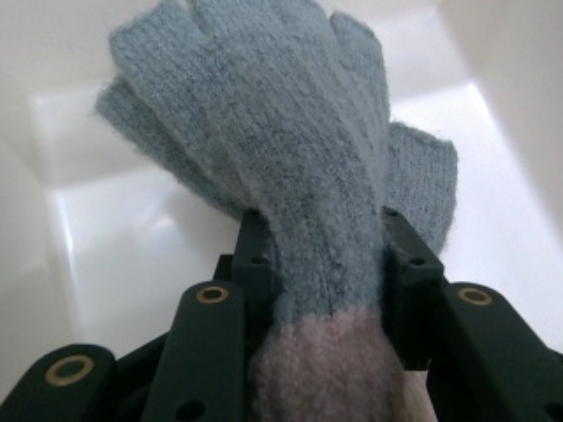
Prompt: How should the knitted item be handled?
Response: Gently, without snagging the yarn.

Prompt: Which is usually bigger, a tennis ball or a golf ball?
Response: A tennis ball is usually bigger than a golf ball.

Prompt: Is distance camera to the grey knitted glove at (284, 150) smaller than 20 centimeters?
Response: yes

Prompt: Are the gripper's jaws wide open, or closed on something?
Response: The jaws are closed on something soft between them.

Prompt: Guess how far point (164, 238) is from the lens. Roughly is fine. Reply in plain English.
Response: That's 16 centimeters.

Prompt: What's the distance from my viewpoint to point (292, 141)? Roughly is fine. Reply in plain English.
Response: The camera is 9 centimeters from point (292, 141).

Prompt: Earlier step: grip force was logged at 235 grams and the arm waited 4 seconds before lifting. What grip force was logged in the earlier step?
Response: The logged grip force was 235 grams.

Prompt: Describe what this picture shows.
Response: A black gripper is holding grey knitted fabric that looks like a glove, with a pinkish section near the bottom, over a glossy white surface with raised sides.

